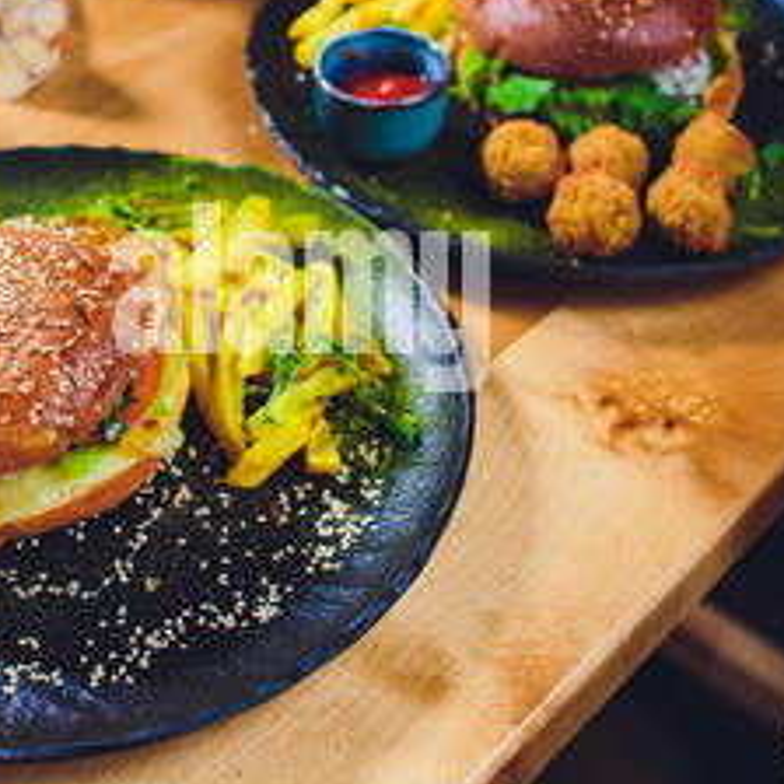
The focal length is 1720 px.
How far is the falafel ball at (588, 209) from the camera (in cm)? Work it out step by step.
Edges: (546, 214), (643, 214)
Physical size ≈ 3.7 cm
Apparent size = 643 - 546 = 97 px
Depth = focal length × physical size / apparent size = 1720 × 3.7 / 97 = 65.6 cm
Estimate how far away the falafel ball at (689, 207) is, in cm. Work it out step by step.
Edges: (697, 162), (697, 254)
Physical size ≈ 3.5 cm
Apparent size = 254 - 162 = 92 px
Depth = focal length × physical size / apparent size = 1720 × 3.5 / 92 = 65.4 cm
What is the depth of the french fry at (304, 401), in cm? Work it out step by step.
Edges: (248, 423), (353, 370)
Physical size ≈ 4.1 cm
Apparent size = √((353 - 248)² + (423 - 370)²) = 118 px
Depth = focal length × physical size / apparent size = 1720 × 4.1 / 118 = 59.8 cm
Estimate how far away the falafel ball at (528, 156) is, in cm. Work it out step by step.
Edges: (479, 159), (566, 160)
Physical size ≈ 3.4 cm
Apparent size = √((566 - 479)² + (160 - 159)²) = 87 px
Depth = focal length × physical size / apparent size = 1720 × 3.4 / 87 = 67.2 cm
